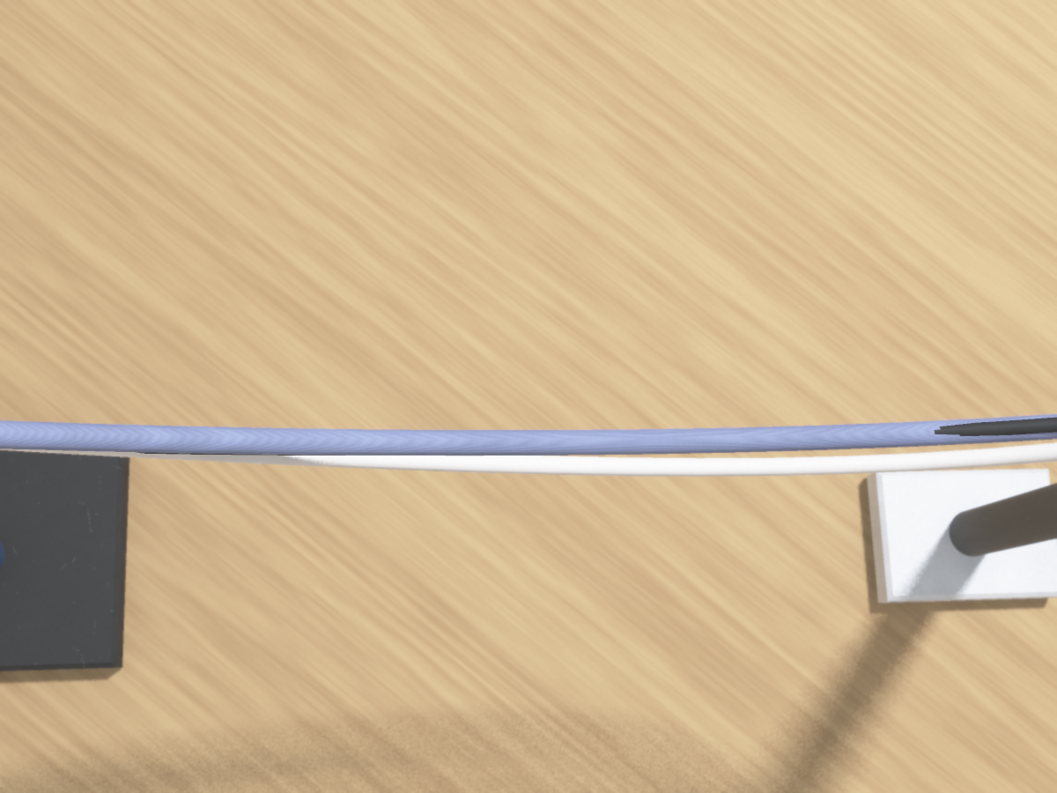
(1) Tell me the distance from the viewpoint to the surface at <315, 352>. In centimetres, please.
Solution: 55.7
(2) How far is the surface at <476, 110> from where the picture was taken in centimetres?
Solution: 58.9
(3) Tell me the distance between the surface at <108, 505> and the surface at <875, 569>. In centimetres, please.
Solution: 32.5
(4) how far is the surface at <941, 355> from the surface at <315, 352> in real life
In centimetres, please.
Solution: 28.2
